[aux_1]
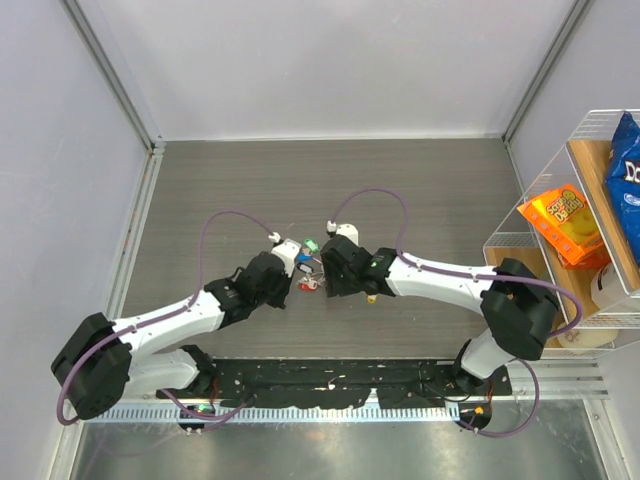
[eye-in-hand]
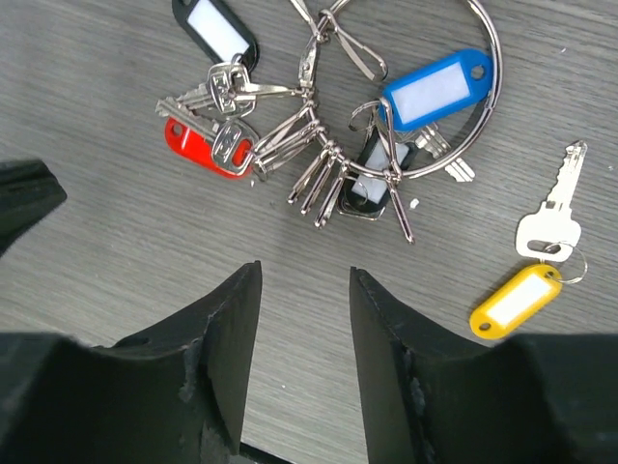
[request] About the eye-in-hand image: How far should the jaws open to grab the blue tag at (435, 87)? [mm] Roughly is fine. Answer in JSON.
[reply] {"estimate_mm": 22}
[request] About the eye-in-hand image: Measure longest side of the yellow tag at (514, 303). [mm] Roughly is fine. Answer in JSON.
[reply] {"estimate_mm": 48}
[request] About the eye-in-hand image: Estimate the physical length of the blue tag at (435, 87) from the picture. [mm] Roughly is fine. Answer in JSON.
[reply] {"estimate_mm": 44}
